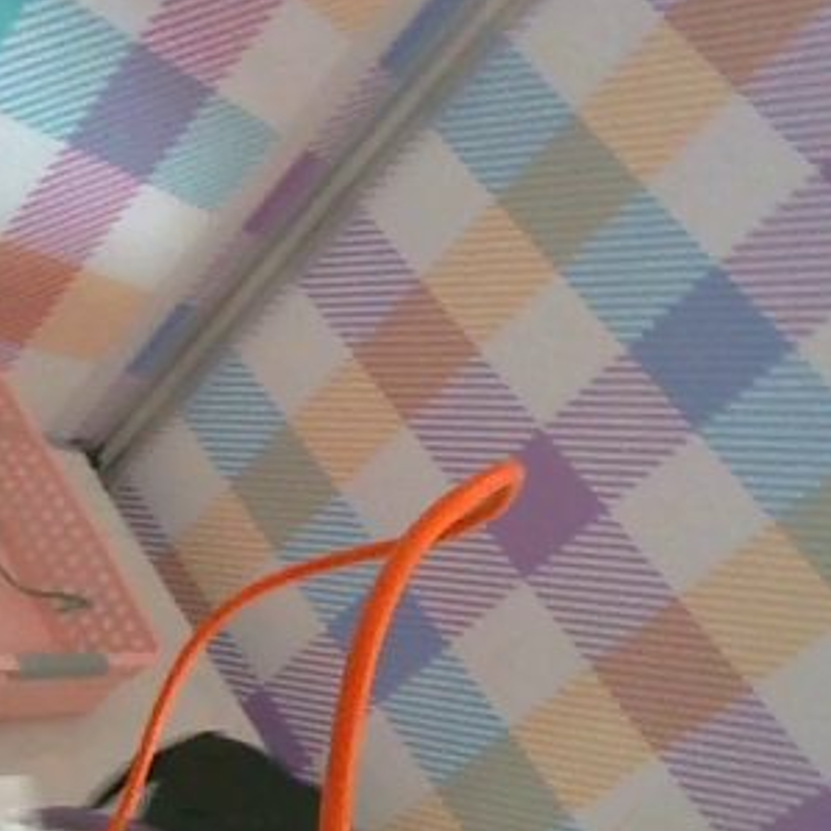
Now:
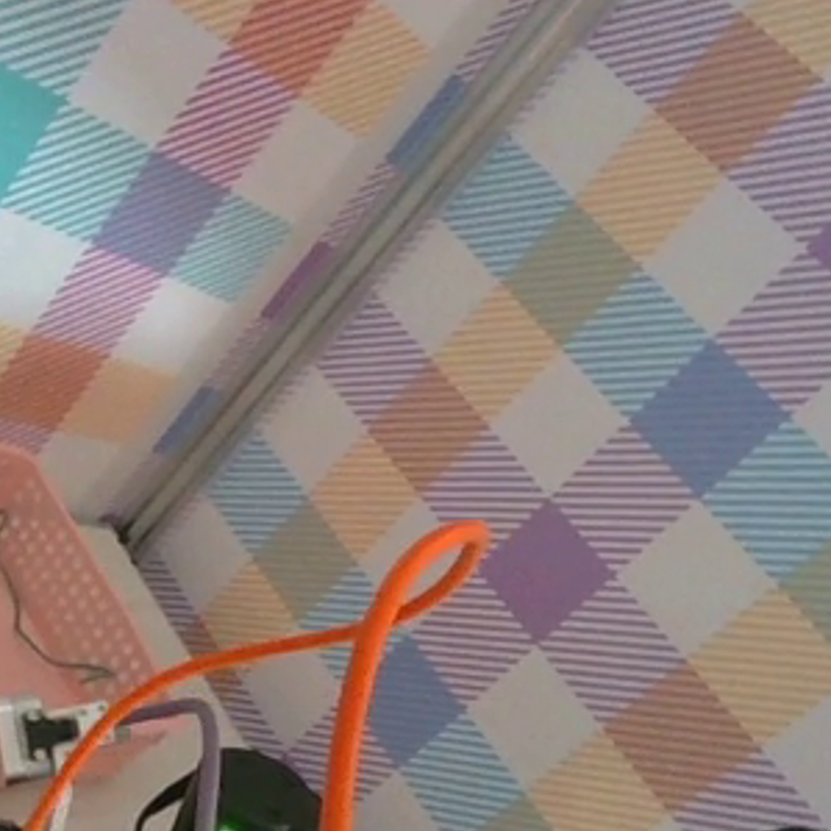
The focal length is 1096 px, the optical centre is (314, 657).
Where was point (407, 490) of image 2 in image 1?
[392, 417]
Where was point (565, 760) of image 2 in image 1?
[551, 698]
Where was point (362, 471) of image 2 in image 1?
[346, 396]
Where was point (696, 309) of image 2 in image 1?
[700, 233]
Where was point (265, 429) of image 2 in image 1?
[244, 350]
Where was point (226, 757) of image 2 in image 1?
moved
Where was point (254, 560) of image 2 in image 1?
[231, 487]
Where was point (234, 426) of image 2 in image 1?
[212, 347]
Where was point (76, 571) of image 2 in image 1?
[49, 495]
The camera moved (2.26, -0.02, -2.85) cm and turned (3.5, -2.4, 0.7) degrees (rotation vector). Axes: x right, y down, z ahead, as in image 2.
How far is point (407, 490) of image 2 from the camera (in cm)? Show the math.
In image 1: (392, 417)
Lens distortion: small
With the camera's turn undone = (392, 417) rotated by (-3.5, 2.4, -0.7) degrees = (435, 484)
Parallax in x = 435 − 407 = 28 px
Pixels from centre = 435 − 314 = 121 px
Depth = (focal length × move right − pixels from centre × move ahead) / parallax = (1096 × 2.26 − 121 × (-2.85)) / 28 = (2476.96 − (-344.85)) / 28 = 2821.81 / 28 = 100.8 cm
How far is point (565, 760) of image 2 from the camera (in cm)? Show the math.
In image 1: (551, 698)
Lens distortion: small
With the camera's turn undone = (551, 698) rotated by (-3.5, 2.4, -0.7) degrees = (602, 763)
Parallax in x = 602 − 565 = 37 px
Pixels from centre = 602 − 314 = 288 px
Depth = (focal length × move right − pixels from centre × move ahead) / parallax = (1096 × 2.26 − 288 × (-2.85)) / 37 = (2476.96 − (-820.8)) / 37 = 3297.76 / 37 = 89.1 cm
